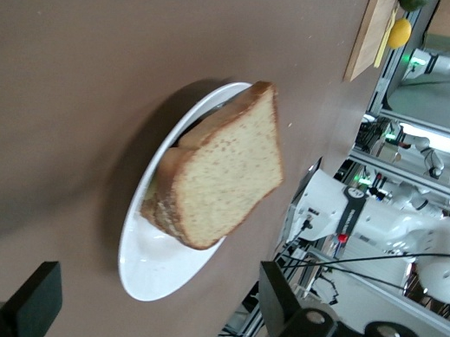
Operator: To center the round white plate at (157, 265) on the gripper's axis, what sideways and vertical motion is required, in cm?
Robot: The gripper should go 1.4 cm left and 7.0 cm down.
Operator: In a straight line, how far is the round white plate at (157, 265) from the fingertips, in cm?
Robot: That's about 16.8 cm.
